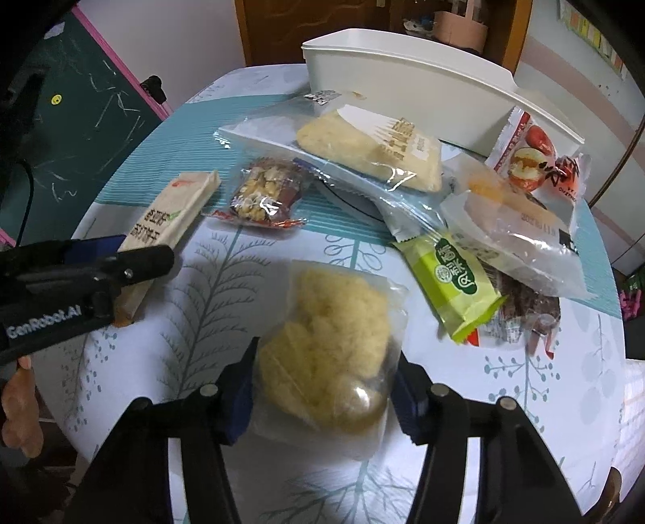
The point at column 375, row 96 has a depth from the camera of 7 inches.
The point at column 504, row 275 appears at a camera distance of 5 inches.
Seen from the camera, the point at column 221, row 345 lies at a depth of 5 inches.
